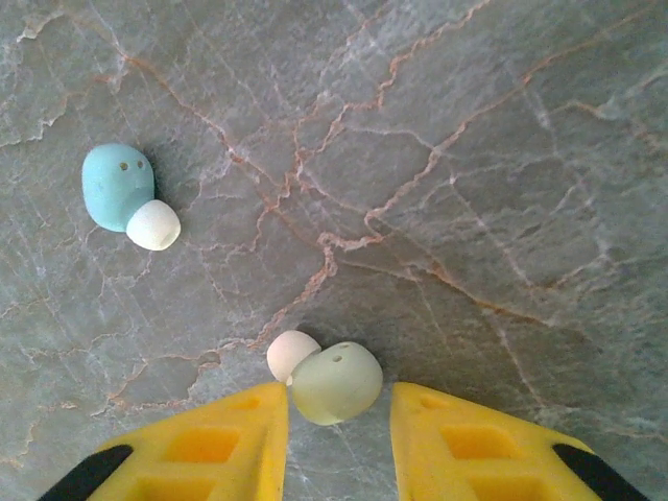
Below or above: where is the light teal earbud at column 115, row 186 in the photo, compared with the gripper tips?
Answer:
Above.
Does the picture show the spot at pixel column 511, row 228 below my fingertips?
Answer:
No.
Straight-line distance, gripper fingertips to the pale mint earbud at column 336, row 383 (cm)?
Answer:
About 1.1 cm.
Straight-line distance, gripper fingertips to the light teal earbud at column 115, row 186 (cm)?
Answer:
About 7.1 cm.
